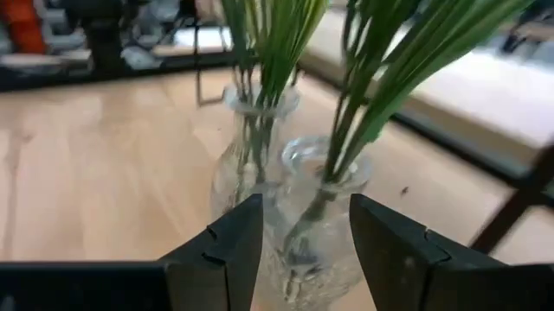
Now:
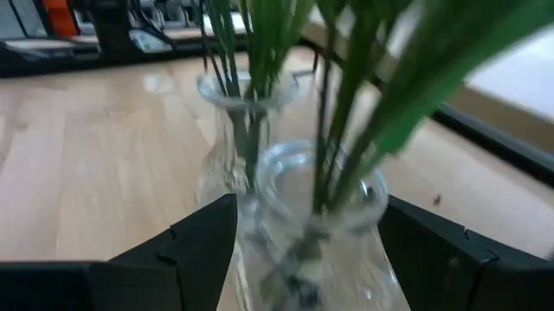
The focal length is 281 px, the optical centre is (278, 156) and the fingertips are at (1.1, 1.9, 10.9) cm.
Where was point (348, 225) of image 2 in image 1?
[346, 191]
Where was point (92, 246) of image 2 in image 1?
[116, 242]
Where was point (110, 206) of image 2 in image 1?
[125, 206]
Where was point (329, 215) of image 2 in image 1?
[334, 183]
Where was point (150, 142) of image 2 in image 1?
[152, 149]
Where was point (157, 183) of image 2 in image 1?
[165, 185]
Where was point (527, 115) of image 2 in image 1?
[468, 122]
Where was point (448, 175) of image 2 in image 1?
[412, 170]
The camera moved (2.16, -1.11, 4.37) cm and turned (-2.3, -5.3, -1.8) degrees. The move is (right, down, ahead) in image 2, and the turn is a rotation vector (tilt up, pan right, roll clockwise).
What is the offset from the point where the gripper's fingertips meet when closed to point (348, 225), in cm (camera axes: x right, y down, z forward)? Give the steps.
Match in image 1: (346, 191)
Lens distortion: small
Without the rotation = (346, 191) rotated by (2.3, 5.3, 1.8) degrees = (373, 183)
Disparity in y = 183 − 225 = -42 px
Pixels from centre = 183 − 156 = 27 px
Depth = (focal length × move down − pixels from centre × move ahead) / disparity = (281 × (-1.11) − 27 × 4.37) / (-42) = (-311.91 − 117.99) / (-42) = -429.9 / (-42) = 10.2 cm
Right of the camera = (x − centre x) × depth / focal length = (348 − 278) × 10.2 / 281 = 2.5 cm
Down from the camera = (y − centre y) × depth / focal length = (225 − 156) × 10.2 / 281 = 2.5 cm
Offset = (right, down, depth) − fingertips = (2.5, 2.5, 10.2) − (1.1, 1.9, 10.9) = (1.4, 0.6, -0.7) cm
Between the fingers? yes
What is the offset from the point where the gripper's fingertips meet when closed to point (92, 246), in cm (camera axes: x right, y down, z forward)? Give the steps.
Match in image 1: (116, 242)
Lens distortion: small
Without the rotation = (116, 242) rotated by (2.3, 5.3, 1.8) degrees = (148, 222)
Disparity in x = 148 − 92 = 56 px
Pixels from centre = 148 − 278 = -130 px
Depth = (focal length × move right − pixels from centre × move ahead) / disparity = (281 × 2.16 − (-130) × 4.37) / 56 = (606.96 − (-568.1)) / 56 = 1175.06 / 56 = 21.0 cm
Right of the camera ≈ -14.1 cm
Down from the camera ≈ 6.9 cm
Offset = (right, down, depth) − fingertips = (-14.1, 6.9, 21.0) − (1.1, 1.9, 10.9) = (-15.2, 5.0, 10.1) cm
Between the fingers? no
